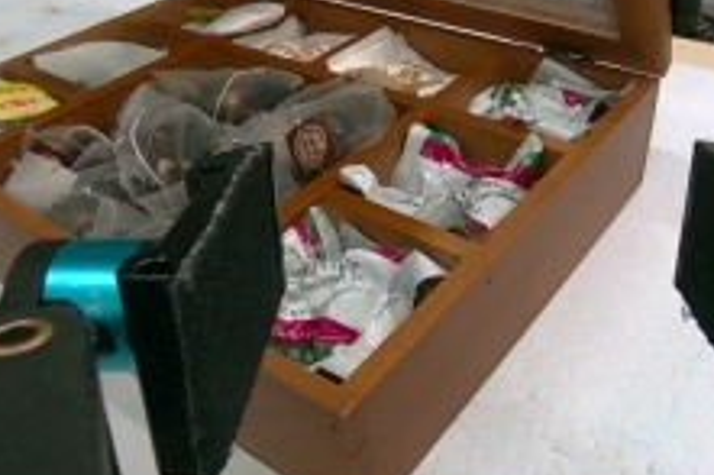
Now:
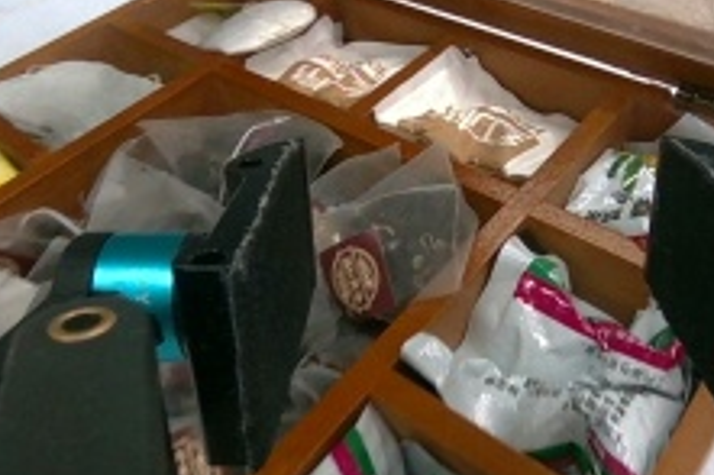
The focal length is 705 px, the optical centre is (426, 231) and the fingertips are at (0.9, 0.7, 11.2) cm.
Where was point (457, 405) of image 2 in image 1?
[375, 200]
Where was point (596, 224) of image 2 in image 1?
[478, 118]
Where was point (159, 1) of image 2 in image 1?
[164, 8]
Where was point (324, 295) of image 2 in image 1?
[288, 161]
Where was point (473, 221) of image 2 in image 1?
[393, 113]
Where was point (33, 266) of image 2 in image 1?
[74, 162]
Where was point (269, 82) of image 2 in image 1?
[250, 50]
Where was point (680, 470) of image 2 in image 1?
[515, 221]
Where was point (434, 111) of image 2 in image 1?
[370, 64]
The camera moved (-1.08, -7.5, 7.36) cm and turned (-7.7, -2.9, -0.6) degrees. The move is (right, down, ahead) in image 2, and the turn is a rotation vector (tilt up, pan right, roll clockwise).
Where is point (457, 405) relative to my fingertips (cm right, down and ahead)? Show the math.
Match in image 1: (375, 200)
Lens distortion: small
Corrected for the turn = (375, 200) rotated by (7.7, 2.9, 0.6) degrees = (411, 104)
Shift in y = 104 - 405 = -301 px
Pixels from centre = 104 - 231 = -127 px
Depth = (focal length * move down - pixels from centre * move ahead) / shift = (705 * (-7.5) - (-127) * 7.36) / (-301) = (-5287.5 - (-934.72)) / (-301) = -4352.78 / (-301) = 14.5 cm
Right of the camera = (x - centre x) * depth / focal length = (457 - 426) * 14.5 / 705 = 0.6 cm
Down from the camera = (y - centre y) * depth / focal length = (405 - 231) * 14.5 / 705 = 3.6 cm
Offset = (right, down, depth) - fingertips = (0.6, 3.6, 14.5) - (0.9, 0.7, 11.2) = (-0.3, 2.9, 3.3) cm
Between the fingers? no
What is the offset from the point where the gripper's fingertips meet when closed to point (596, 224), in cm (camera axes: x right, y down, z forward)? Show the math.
Match in image 1: (478, 118)
Lens distortion: small
Corrected for the turn = (478, 118) rotated by (7.7, 2.9, 0.6) degrees = (518, 18)
Shift in y = 18 - 224 = -206 px
Pixels from centre = 18 - 231 = -213 px
Depth = (focal length * move down - pixels from centre * move ahead) / shift = (705 * (-7.5) - (-213) * 7.36) / (-206) = (-5287.5 - (-1567.68)) / (-206) = -3719.82 / (-206) = 18.1 cm
Right of the camera = (x - centre x) * depth / focal length = (596 - 426) * 18.1 / 705 = 4.4 cm
Down from the camera = (y - centre y) * depth / focal length = (224 - 231) * 18.1 / 705 = -0.2 cm
Offset = (right, down, depth) - fingertips = (4.4, -0.2, 18.1) - (0.9, 0.7, 11.2) = (3.5, -0.9, 6.9) cm
Between the fingers? no
